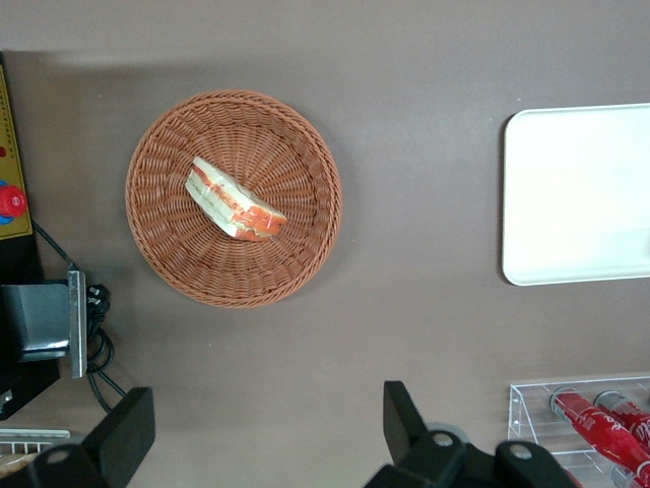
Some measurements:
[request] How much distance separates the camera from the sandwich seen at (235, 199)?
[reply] That's 0.471 meters.
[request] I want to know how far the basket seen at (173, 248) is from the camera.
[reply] 0.574 meters or so.
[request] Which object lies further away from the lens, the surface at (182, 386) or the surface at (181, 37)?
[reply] The surface at (182, 386) is farther.
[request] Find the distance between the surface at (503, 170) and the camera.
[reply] Close to 0.590 meters.
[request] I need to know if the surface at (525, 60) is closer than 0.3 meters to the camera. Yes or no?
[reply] No
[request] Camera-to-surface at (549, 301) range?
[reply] The camera is 0.629 meters from the surface at (549, 301).
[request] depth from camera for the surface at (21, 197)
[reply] The camera is 0.545 meters from the surface at (21, 197).
